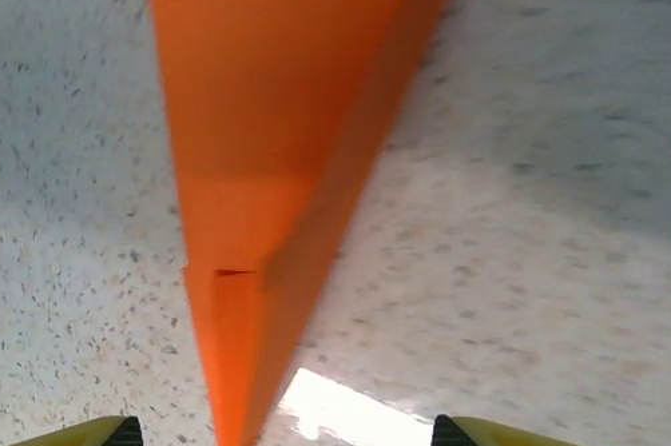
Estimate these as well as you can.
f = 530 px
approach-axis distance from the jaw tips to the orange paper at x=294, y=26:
0.103 m
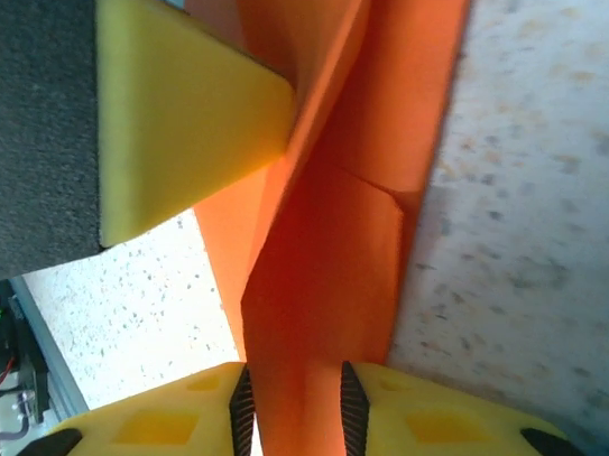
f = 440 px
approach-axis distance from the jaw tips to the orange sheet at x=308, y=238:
0.018 m
